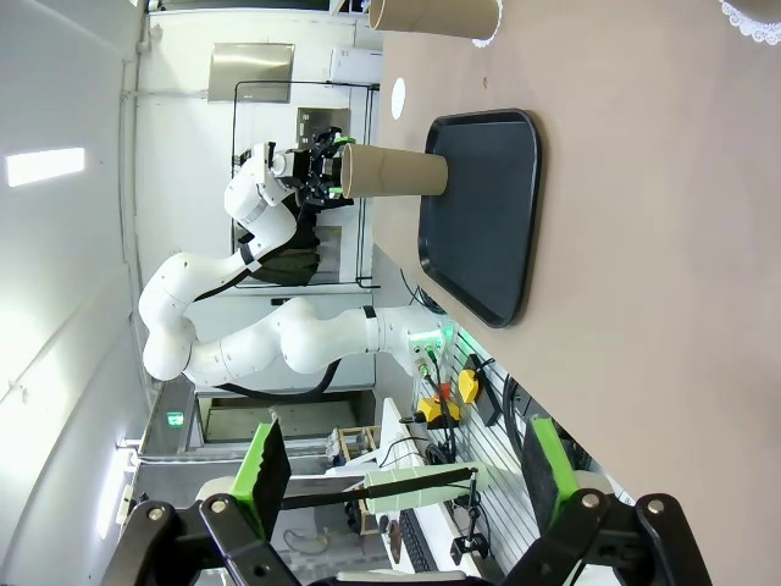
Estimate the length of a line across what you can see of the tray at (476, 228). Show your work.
Real size ≈ 26.6 cm
Edges: (469, 308), (487, 111)
Size in pixels = √((487 - 469)² + (308 - 111)²) = 198 px
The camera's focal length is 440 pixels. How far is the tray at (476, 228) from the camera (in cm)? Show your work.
Depth = focal length × real size / size in pixels = 440 × 26.6 / 198 = 59.1 cm
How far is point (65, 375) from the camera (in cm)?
238.0
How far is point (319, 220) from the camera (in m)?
4.306
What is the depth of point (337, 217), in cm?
435.3
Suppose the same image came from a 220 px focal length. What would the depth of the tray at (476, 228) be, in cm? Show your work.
Depth = focal length × real size / size in pixels = 220 × 26.6 / 198 = 29.6 cm
